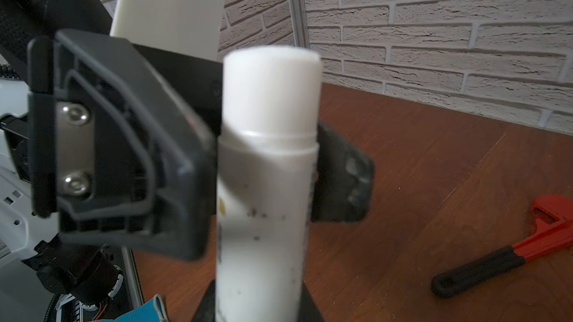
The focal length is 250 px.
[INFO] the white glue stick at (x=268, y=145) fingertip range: 0.070 metres
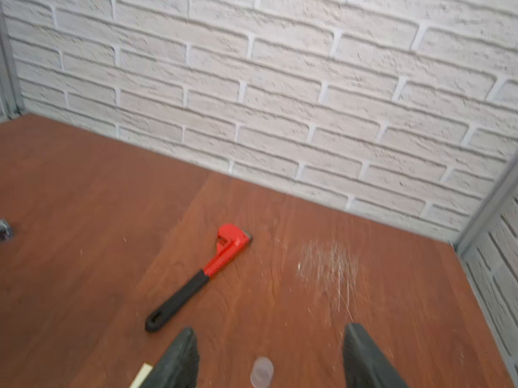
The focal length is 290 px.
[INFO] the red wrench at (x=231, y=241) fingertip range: 0.437 metres
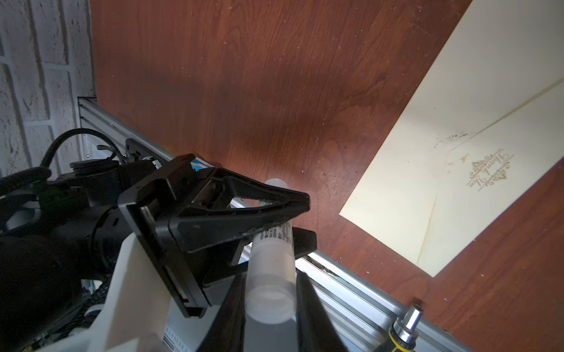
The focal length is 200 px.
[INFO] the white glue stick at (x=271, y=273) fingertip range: 0.009 metres
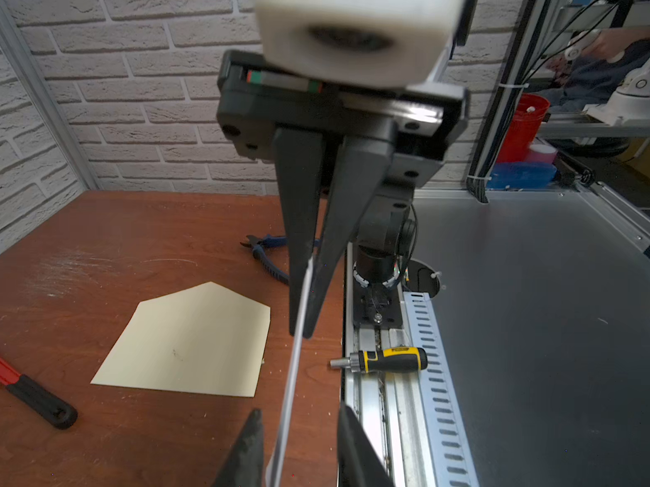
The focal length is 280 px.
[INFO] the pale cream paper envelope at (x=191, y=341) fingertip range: 0.356 metres
